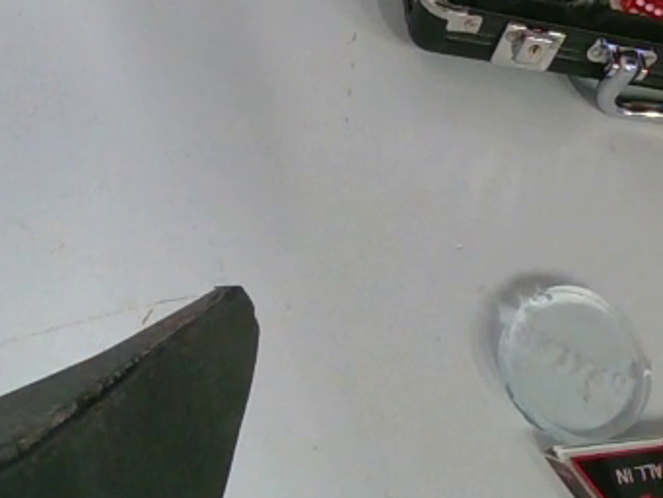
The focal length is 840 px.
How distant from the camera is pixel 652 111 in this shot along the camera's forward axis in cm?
39.1

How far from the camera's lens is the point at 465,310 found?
0.33 meters

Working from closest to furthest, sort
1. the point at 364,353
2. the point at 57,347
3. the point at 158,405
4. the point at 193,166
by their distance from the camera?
the point at 158,405
the point at 57,347
the point at 364,353
the point at 193,166

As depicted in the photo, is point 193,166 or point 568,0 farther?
point 568,0

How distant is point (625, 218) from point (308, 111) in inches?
5.88

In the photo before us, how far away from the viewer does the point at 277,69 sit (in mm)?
359

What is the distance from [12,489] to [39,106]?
0.870 feet

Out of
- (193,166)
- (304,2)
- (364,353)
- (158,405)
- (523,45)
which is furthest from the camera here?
(304,2)

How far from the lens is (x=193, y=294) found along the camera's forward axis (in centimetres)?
30.7

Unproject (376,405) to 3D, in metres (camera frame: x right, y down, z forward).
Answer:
(0.017, 0.055, 0.301)

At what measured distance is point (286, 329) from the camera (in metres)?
0.31

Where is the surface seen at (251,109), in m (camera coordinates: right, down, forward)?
(-0.030, -0.056, 0.348)

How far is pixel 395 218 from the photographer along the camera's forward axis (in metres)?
0.34

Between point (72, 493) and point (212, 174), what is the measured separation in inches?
9.53

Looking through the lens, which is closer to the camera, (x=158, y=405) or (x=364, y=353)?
(x=158, y=405)

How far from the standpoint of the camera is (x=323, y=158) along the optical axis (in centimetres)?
34.4

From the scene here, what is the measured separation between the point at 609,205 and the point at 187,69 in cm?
19.1

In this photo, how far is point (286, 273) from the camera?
0.32m

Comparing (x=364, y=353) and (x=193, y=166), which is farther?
(x=193, y=166)

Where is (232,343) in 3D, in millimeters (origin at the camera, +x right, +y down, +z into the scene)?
(-15, 15, 143)

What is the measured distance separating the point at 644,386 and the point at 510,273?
0.232 feet

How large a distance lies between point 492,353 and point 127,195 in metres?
0.15

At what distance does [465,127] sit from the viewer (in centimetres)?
36.9
